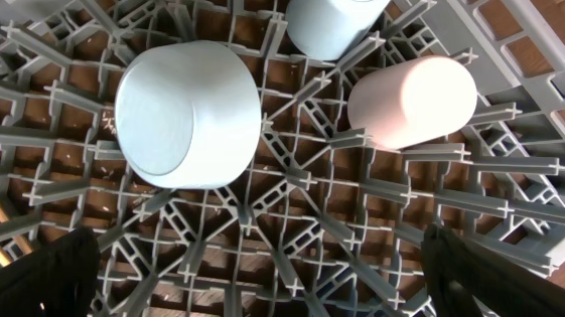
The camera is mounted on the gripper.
<question>Measuring in pixels up from the bottom edge of the photo, is the white cup at pixel (x=412, y=101) at a greater height than the pale cup at pixel (x=338, y=0)?</question>
<answer>no</answer>
<question>If y grows downward from the top of the photo, does the white cup at pixel (x=412, y=101) have a smaller y than the pale cup at pixel (x=338, y=0)?</question>
<answer>no</answer>
<question>Which way must the camera pan, left or right, for the white cup at pixel (x=412, y=101) to arrive at the middle of the frame?</question>
<answer>right</answer>
